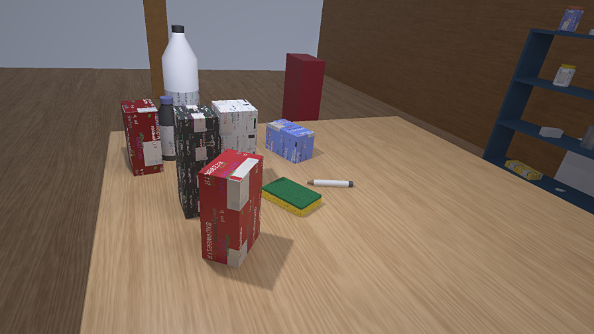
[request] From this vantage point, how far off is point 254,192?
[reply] It's 21 inches away.
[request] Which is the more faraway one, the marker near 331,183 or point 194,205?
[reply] The marker near 331,183 sits farther back.
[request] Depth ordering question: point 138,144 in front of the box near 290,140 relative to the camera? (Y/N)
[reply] Y
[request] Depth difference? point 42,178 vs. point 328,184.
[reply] It's 47 inches deeper.
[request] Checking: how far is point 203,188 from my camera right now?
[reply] That's 19 inches.
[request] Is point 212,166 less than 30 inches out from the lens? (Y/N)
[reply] Y
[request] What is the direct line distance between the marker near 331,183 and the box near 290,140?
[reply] About 7 inches apart.
